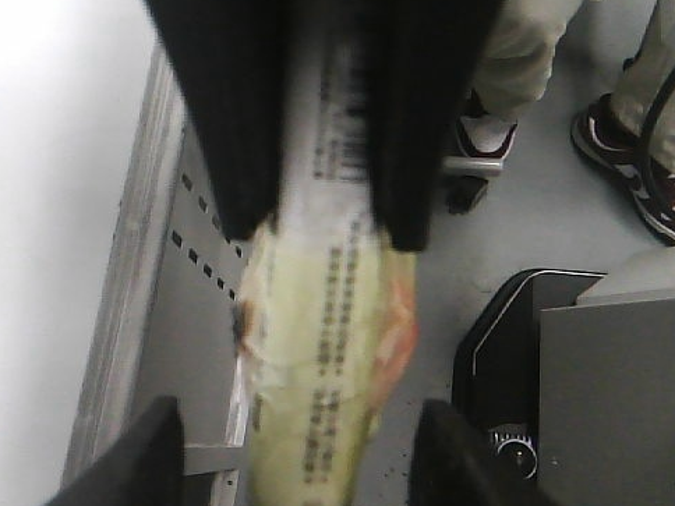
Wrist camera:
Operator: What distance separates the spot at pixel <112, 10> from the camera?
Robot: 26 cm
Operator: How far away from the viewer does the spot at pixel <334, 351> sit?
Robot: 9 cm
Operator: What distance separates the spot at pixel <88, 169> from the camera?
Robot: 25 cm
Operator: distance from camera to the spot at pixel <550, 414>?
Robot: 81 cm
Operator: So how far away from us is the spot at pixel <651, 282> in this picture?
Robot: 76 cm
Operator: What's the camera depth reading for the spot at pixel <594, 32>?
Robot: 122 cm
